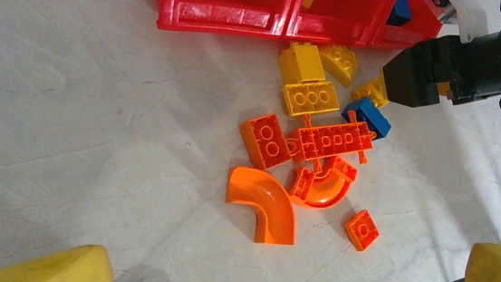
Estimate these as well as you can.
Operator: check: width of the yellow brick at (x=301, y=63) < 4in? True or false?
Robot: True.
Operator: ok so the blue brick at (x=367, y=113) and the curved orange arch at (x=252, y=187), which one is further away from the camera in this shot
Robot: I'd go with the blue brick.
